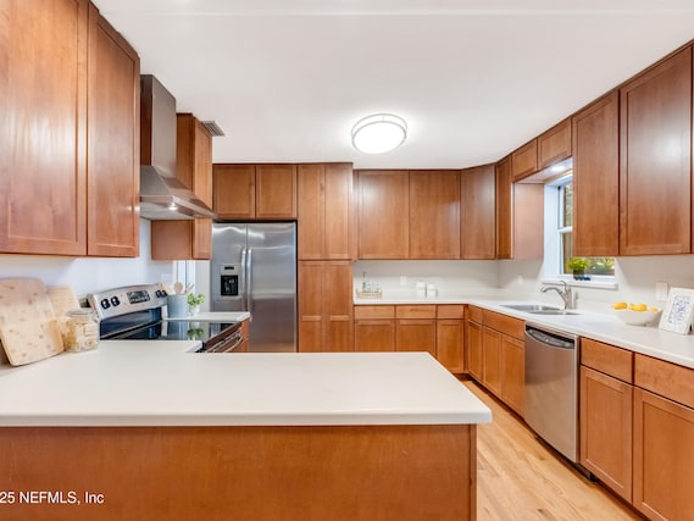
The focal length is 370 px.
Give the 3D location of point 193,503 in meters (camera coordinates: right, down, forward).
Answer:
(-0.41, 0.65, 1.02)

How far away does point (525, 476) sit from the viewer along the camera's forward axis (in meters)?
2.16

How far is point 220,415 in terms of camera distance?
0.98 meters

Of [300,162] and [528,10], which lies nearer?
[528,10]

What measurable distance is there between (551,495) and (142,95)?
310 cm

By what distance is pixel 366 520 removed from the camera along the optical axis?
102 centimetres

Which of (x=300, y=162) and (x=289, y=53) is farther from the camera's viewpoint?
(x=300, y=162)

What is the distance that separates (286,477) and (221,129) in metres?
2.56

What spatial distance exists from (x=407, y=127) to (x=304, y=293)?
1.93m

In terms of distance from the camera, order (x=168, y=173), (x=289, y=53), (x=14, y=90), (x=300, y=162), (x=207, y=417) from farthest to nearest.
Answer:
1. (x=300, y=162)
2. (x=168, y=173)
3. (x=289, y=53)
4. (x=14, y=90)
5. (x=207, y=417)

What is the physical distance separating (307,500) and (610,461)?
5.72ft

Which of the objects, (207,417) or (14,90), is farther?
(14,90)

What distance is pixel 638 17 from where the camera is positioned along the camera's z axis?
1540mm

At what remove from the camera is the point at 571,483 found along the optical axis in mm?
2081

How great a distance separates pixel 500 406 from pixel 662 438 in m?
1.73

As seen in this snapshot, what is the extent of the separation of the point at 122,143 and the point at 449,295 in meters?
3.60

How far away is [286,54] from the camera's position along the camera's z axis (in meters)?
1.84

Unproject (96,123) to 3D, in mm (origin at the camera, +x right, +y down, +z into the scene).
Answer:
(-1017, -558, 1561)

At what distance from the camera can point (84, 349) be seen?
5.46ft

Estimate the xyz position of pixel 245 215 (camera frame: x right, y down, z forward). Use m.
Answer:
(-1.03, -0.47, 3.88)

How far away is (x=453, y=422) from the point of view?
3.21 ft

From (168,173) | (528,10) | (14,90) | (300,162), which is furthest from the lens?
(300,162)

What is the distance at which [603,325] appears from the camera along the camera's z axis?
2.19m
